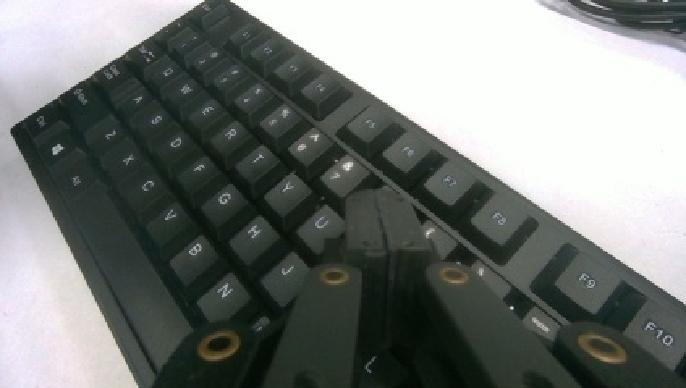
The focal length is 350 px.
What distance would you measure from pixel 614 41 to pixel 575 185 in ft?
0.292

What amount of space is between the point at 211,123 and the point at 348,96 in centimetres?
5.8

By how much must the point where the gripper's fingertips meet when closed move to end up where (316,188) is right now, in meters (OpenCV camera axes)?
(-0.018, -0.009, 0.015)

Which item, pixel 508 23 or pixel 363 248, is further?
pixel 508 23

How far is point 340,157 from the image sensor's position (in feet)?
0.426

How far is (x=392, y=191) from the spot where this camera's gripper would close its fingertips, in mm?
12

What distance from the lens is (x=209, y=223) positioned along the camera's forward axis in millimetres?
126

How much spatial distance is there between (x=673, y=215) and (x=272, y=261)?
0.143 meters

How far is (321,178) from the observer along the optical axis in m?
0.125

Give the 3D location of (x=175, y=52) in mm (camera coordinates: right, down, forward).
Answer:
(-83, -71, 174)

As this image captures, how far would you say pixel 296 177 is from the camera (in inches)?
4.99

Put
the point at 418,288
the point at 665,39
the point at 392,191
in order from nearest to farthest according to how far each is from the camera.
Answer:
the point at 418,288 → the point at 392,191 → the point at 665,39

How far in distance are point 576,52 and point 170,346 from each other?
21.2 cm

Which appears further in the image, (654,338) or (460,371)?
(654,338)

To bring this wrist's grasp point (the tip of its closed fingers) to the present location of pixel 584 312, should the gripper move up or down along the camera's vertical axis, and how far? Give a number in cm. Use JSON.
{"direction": "down", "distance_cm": 2.5}

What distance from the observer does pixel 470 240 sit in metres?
0.110

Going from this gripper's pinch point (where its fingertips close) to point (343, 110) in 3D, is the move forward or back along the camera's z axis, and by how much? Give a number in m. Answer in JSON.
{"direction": "forward", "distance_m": 0.029}

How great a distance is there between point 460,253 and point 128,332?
11.0 centimetres

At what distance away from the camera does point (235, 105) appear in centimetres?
14.9

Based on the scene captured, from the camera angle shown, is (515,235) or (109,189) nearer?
(515,235)

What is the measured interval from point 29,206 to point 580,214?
0.237 m

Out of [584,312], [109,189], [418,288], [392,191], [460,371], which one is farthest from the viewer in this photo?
[109,189]

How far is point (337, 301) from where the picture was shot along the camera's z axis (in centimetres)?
6.1

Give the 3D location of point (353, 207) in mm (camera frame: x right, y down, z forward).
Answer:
(3, 3, 90)

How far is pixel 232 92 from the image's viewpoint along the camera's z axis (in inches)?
6.02

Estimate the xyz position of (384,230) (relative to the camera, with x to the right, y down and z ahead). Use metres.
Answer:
(0.010, 0.008, 0.081)

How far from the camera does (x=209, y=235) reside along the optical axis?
4.97 inches
